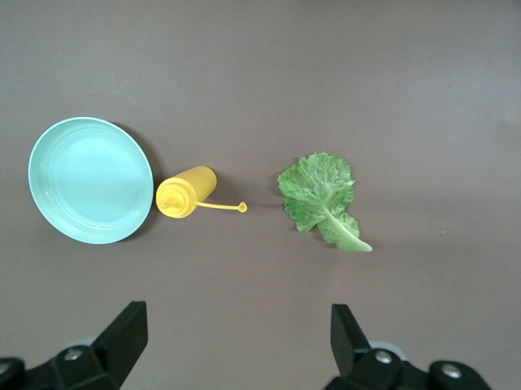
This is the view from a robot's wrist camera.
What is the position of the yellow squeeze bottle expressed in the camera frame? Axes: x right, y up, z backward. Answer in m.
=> [-0.090, 0.004, -0.351]
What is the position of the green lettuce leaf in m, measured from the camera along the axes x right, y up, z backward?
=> [0.079, 0.015, -0.473]
